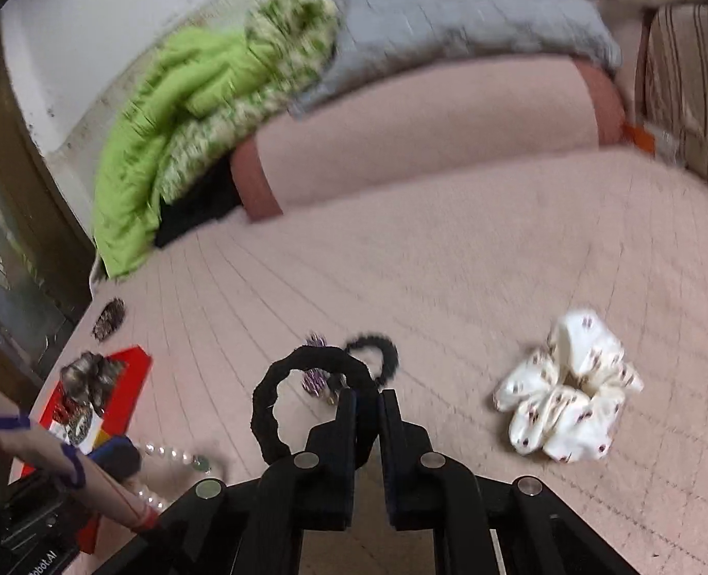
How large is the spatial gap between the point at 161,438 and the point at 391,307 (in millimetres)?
254

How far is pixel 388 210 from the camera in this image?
0.421 m

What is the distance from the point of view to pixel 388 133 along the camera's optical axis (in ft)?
1.590

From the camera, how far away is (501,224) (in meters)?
0.314

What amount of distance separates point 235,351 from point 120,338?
313mm

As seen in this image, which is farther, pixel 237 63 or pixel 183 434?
pixel 237 63

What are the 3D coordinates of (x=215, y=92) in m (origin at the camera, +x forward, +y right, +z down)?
(0.506, -0.279, -0.399)

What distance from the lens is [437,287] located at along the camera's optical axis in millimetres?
274

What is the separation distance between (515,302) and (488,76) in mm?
433

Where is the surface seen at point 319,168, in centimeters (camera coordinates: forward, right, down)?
(53.3, -6.2, -21.3)

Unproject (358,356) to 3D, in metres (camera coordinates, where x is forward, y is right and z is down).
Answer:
(0.244, 0.003, 0.054)

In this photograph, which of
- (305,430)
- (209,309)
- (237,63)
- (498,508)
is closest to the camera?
(498,508)

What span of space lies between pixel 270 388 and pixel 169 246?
2.168 feet

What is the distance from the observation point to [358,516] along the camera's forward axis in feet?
0.478

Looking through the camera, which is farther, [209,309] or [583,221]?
[209,309]

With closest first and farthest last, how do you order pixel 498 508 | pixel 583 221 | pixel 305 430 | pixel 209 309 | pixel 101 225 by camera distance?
pixel 498 508 < pixel 305 430 < pixel 583 221 < pixel 209 309 < pixel 101 225

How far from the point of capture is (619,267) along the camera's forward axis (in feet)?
0.686

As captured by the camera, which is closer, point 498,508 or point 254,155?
point 498,508

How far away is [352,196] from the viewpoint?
51.7 centimetres

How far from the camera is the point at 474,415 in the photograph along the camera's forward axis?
0.174m

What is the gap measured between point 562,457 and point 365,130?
52.1 cm

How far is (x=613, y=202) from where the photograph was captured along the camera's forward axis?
0.277 metres

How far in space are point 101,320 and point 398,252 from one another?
0.531m
